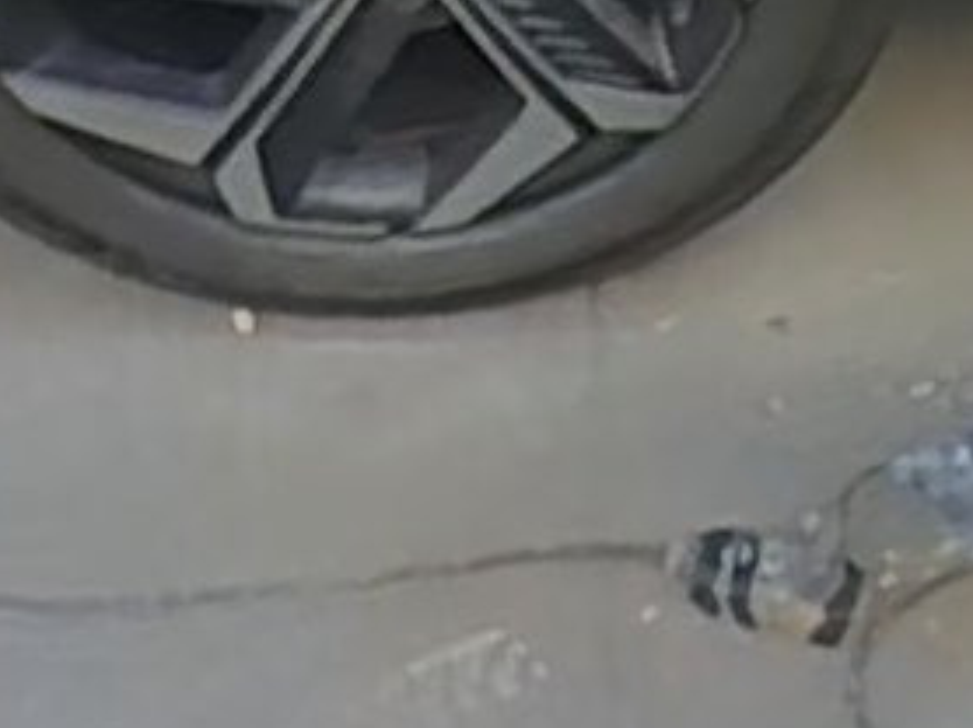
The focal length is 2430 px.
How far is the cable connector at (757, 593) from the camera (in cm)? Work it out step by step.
Opposite edges: (671, 553), (864, 597)
Actual size ≈ 13.0 cm
Apparent size = √((864 − 671)² + (597 − 553)²) = 198 px
Depth = focal length × actual size ÷ apparent size = 2430 × 13.0 ÷ 198 = 159.5 cm
